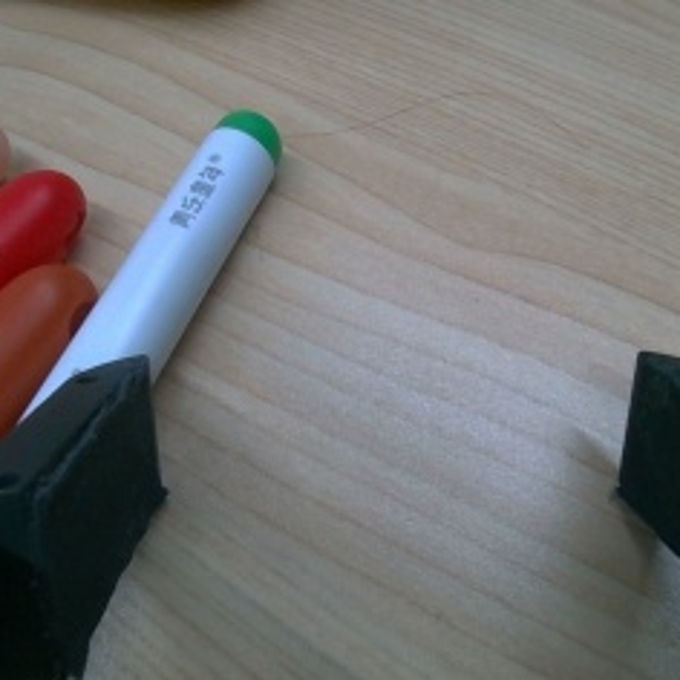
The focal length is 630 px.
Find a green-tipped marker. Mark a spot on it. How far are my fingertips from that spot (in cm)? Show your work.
Where the fingertips would meet: at (385, 382), depth: about 11.2 cm
Green-tipped marker: at (188, 217), depth: about 11.1 cm
Forward = object depth - fingertip depth = 11.1 - 11.2 = -0.1 cm
Right of the fingertips: about -3.5 cm
Down from the fingertips: about -2.9 cm
Total distance = sqrt(forward^2 + right^2 + down^2) = sqrt((-0.1)^2 + (-3.5)^2 + (-2.9)^2) = 4.5 cm
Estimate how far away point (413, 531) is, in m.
0.100
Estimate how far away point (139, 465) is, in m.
0.082
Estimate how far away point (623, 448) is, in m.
0.101
